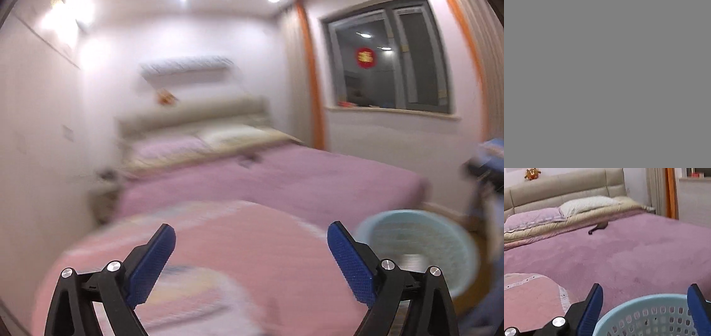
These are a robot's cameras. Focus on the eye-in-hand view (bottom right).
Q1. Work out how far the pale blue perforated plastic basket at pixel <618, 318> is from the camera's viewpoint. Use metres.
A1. 0.3 metres

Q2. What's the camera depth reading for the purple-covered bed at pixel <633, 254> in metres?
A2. 1.0 metres

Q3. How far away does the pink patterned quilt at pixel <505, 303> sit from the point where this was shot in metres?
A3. 0.4 metres

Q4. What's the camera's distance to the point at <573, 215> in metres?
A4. 1.8 metres

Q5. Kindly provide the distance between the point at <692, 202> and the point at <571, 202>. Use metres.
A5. 1.5 metres

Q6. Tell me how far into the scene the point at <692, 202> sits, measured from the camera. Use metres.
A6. 2.0 metres

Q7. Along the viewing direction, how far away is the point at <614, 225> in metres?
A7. 1.7 metres

